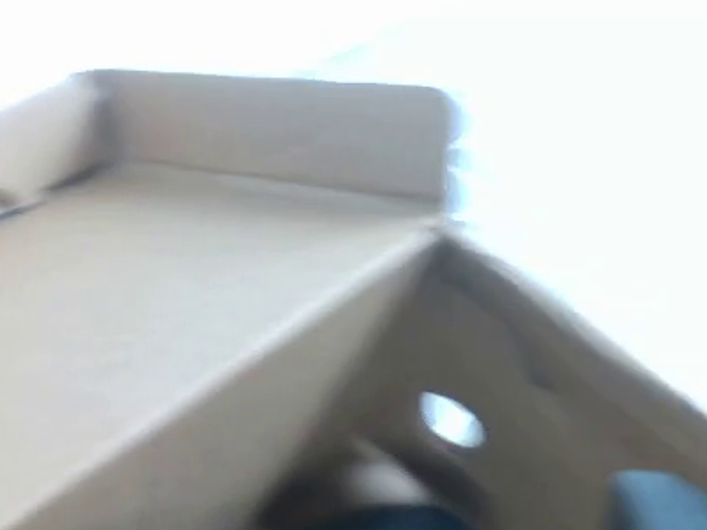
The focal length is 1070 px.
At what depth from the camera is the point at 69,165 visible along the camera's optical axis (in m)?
0.485

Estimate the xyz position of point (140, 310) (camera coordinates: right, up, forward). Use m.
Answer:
(-0.070, -0.015, 0.352)

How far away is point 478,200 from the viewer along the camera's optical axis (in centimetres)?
57.6

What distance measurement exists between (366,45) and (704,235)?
22.6 centimetres

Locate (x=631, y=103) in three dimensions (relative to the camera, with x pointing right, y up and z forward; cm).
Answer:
(16.7, 9.7, 65.7)

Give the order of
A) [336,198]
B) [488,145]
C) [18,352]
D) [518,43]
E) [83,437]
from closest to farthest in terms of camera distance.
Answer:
1. [83,437]
2. [18,352]
3. [336,198]
4. [488,145]
5. [518,43]

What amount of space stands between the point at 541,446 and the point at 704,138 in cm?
32.2

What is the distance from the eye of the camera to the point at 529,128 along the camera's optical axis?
24.63 inches

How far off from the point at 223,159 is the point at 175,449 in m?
0.168

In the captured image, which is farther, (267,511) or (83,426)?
(267,511)

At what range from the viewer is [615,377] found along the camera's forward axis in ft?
1.117

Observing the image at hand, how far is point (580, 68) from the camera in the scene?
673 millimetres

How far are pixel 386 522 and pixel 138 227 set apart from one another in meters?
0.148

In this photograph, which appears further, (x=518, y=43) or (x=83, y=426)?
(x=518, y=43)

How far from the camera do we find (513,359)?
0.372 meters

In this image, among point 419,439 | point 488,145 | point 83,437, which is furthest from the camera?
point 488,145

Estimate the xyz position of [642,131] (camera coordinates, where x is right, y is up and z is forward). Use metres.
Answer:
(0.169, 0.078, 0.639)

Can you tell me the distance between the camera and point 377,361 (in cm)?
39.9

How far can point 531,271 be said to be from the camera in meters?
0.354

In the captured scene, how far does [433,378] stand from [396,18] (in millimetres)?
332

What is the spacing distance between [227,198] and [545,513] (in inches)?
6.83

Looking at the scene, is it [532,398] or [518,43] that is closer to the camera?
[532,398]

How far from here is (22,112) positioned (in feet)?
1.527
